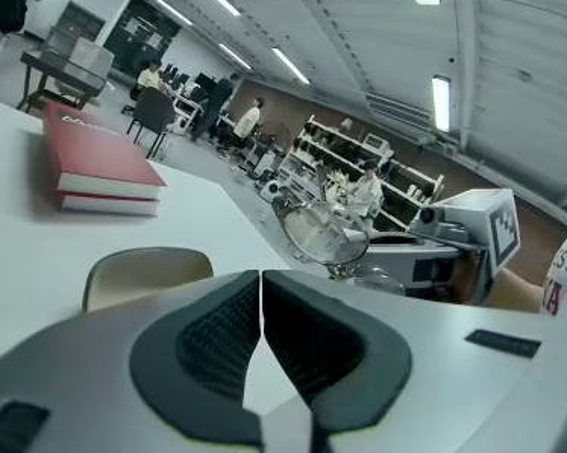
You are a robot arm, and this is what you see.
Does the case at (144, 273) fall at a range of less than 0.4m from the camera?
yes
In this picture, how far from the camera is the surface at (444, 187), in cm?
351.7cm
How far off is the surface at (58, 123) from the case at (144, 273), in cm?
28.4cm
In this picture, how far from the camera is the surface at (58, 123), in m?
0.234m
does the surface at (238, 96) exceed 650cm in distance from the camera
no
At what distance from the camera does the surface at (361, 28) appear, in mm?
2227mm
